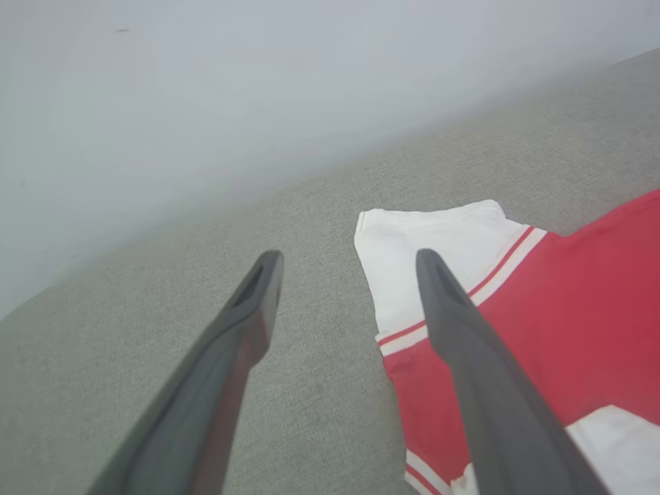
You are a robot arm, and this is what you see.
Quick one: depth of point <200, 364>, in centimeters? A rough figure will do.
Maybe 7 cm.
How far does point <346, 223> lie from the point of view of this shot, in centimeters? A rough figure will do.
I'd estimate 34 cm.
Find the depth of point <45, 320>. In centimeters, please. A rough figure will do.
About 36 cm from the camera.
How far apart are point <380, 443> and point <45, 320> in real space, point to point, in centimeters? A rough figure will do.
I'd say 36 cm.
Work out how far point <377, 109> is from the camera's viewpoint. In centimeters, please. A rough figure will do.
I'd estimate 51 cm.
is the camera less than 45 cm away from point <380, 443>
Yep.
